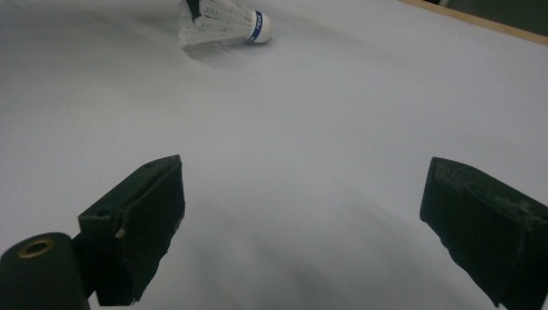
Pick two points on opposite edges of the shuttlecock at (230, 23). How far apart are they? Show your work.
True size ≈ 7.9 cm
Endpoints: (180, 23), (270, 23)
Size in pixels = 270 − 180 = 90 px
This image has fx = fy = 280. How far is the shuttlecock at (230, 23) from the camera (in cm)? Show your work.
Depth = focal length × true size / size in pixels = 280 × 7.9 / 90 = 24.6 cm
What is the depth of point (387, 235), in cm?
14.5
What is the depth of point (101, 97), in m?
0.201
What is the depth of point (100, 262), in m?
0.062
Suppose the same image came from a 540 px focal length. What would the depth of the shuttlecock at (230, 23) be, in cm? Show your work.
Depth = focal length × true size / size in pixels = 540 × 7.9 / 90 = 47.4 cm
